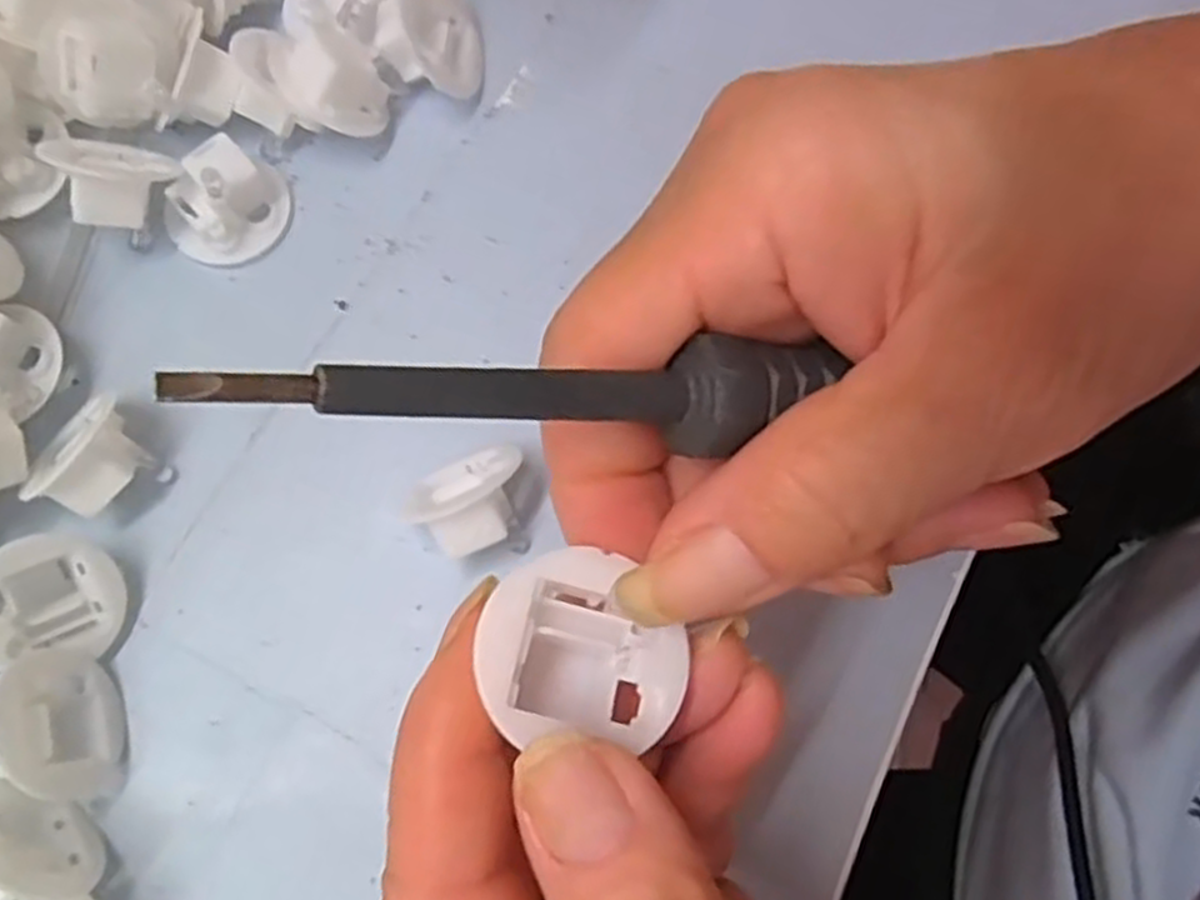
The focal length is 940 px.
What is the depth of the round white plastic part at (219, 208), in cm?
24.7
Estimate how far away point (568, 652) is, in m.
0.14
